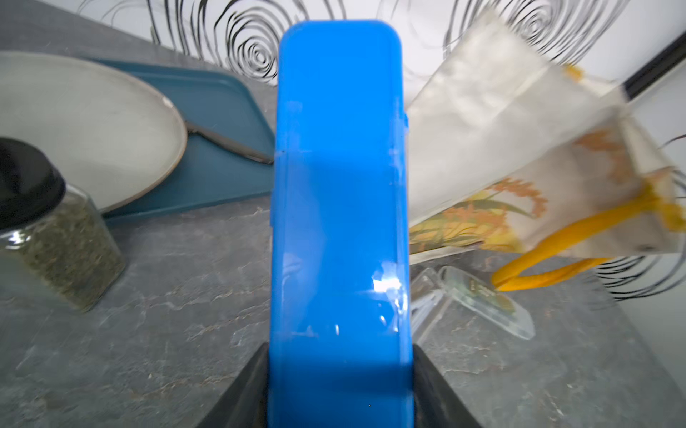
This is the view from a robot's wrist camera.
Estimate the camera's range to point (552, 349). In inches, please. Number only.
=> 13
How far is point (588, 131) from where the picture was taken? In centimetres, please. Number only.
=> 17
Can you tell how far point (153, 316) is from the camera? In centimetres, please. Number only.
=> 18
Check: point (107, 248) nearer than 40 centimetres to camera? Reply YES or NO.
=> YES.
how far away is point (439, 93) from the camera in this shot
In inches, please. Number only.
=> 9
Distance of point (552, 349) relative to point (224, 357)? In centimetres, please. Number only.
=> 42
